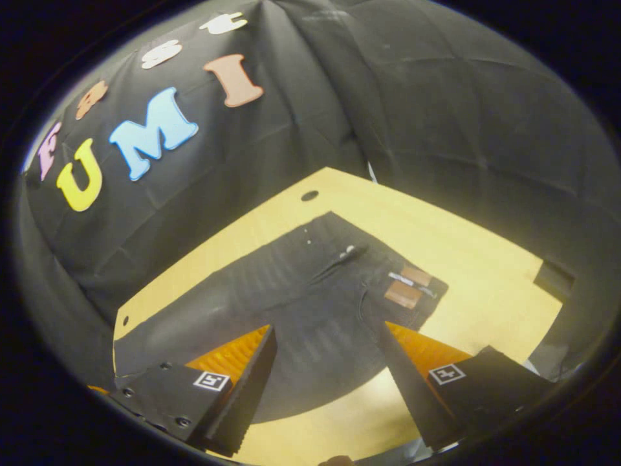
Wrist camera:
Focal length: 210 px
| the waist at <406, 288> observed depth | 25.1 centimetres |
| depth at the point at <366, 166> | 87.2 centimetres |
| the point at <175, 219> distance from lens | 74.0 centimetres |
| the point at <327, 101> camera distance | 67.3 centimetres |
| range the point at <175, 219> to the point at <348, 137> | 83.1 centimetres |
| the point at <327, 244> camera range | 39.4 centimetres |
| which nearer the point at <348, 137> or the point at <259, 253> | the point at <259, 253> |
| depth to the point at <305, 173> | 85.5 centimetres |
